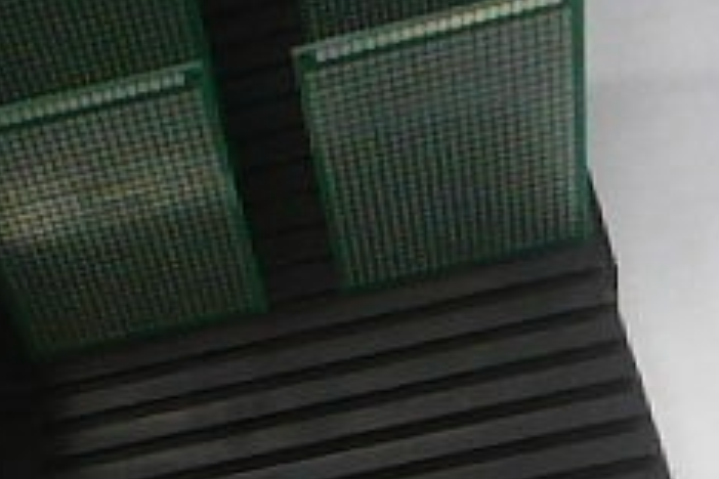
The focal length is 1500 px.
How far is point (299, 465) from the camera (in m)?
0.35
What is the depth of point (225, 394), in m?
0.36
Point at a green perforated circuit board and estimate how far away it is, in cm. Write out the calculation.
Location: (447, 133)
Endpoints: (319, 166), (583, 111)
Apparent size = sqrt((583 - 319)^2 + (166 - 111)^2) = 270 px
True size: about 5.8 cm
Depth = focal length * true size / apparent size = 1500 * 5.8 / 270 = 32.2 cm
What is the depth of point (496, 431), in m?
0.34
